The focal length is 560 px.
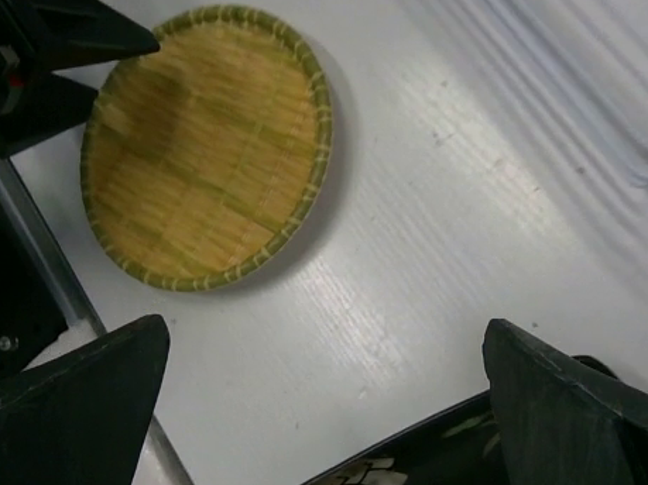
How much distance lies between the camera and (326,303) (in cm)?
31.1

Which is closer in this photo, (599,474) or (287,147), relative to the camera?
(599,474)

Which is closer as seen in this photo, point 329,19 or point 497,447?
point 497,447

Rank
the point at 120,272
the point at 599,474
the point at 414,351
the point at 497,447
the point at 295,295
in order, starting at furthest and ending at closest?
the point at 120,272 > the point at 295,295 > the point at 414,351 > the point at 497,447 > the point at 599,474

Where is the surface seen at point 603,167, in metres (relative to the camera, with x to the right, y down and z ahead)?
(0.137, -0.037, 0.267)

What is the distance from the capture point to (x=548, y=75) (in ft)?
0.929

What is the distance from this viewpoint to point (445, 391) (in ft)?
0.915

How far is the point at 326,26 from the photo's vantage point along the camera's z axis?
33.8cm

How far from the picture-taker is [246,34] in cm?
34.2

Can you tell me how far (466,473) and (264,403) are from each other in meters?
0.118

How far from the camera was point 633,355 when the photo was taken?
0.250m

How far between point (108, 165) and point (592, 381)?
1.117 ft

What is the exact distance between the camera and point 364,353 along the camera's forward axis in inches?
11.75

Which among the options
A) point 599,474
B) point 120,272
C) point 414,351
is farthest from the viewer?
point 120,272

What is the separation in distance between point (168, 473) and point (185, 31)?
275mm

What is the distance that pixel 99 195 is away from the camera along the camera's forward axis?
36.7cm

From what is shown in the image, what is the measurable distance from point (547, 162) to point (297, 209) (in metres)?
0.134

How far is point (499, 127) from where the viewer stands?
28.9cm

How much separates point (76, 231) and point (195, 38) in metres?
0.155

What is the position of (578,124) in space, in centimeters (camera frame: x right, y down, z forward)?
(12.7, -5.9, 27.4)

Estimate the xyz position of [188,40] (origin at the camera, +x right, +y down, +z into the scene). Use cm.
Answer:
(-8.6, -12.9, 36.0)

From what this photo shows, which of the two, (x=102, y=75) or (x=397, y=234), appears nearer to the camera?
(x=397, y=234)

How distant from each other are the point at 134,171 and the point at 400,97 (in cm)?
17.6
